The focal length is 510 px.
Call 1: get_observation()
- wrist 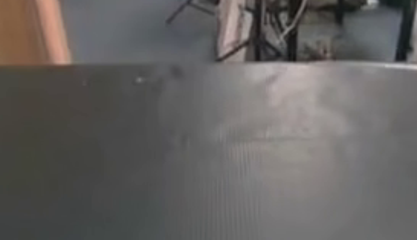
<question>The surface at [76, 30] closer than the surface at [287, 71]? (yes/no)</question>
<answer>No</answer>
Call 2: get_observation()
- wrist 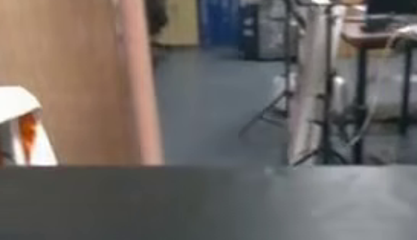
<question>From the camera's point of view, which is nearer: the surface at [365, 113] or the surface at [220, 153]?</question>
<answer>The surface at [365, 113]</answer>
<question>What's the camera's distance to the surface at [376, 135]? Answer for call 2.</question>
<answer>330.1cm</answer>
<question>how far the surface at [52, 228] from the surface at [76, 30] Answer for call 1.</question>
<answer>316.0cm</answer>
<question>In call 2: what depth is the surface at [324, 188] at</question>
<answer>54.6cm</answer>
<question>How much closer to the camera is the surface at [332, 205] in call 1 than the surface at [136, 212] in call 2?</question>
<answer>24.3cm</answer>
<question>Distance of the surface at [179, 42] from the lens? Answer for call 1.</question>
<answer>301.3cm</answer>
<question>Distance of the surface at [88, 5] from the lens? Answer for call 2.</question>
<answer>194.2cm</answer>
